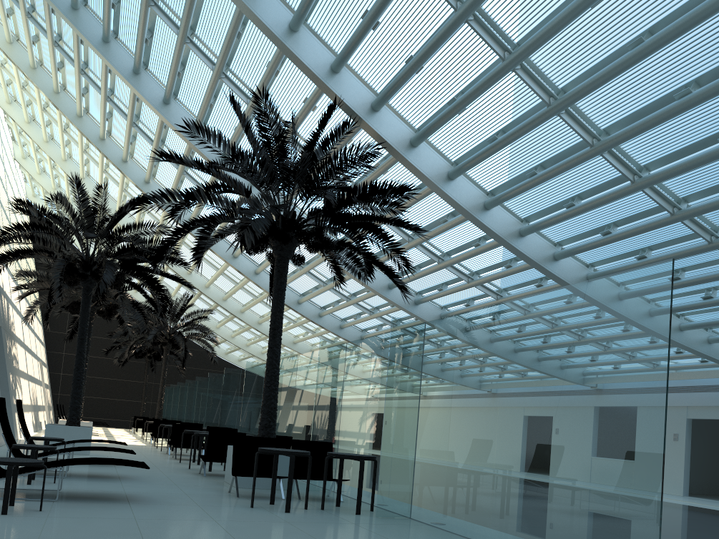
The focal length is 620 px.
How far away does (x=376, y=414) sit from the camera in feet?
30.7

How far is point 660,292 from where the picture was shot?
16.4 feet

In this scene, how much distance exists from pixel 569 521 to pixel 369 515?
320cm

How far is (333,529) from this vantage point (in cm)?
646

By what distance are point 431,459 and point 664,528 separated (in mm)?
4664

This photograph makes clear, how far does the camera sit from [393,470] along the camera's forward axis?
7.86m

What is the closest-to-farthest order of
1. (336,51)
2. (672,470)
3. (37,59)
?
(336,51)
(672,470)
(37,59)

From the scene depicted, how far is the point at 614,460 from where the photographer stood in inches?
196

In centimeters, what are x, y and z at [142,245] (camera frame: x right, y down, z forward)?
(-487, -51, 1434)

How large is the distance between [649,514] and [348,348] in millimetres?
6825

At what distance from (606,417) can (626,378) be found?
1.25ft

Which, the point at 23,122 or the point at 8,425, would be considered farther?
the point at 23,122

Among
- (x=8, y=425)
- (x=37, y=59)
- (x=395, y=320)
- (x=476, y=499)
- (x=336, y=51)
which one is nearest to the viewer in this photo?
(x=476, y=499)

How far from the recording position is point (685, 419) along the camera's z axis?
17746 mm

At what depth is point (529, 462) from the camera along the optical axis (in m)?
5.93

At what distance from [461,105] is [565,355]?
6077 millimetres

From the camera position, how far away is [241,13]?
12335mm

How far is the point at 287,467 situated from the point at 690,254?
8.00 meters

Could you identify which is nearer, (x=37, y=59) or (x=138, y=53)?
(x=138, y=53)

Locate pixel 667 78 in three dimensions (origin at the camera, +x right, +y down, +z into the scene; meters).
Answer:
(12.65, -7.69, 27.50)

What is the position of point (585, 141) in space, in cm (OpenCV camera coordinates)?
(349, -193, 1016)

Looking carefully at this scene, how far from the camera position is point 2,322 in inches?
718

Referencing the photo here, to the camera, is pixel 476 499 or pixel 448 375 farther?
pixel 448 375
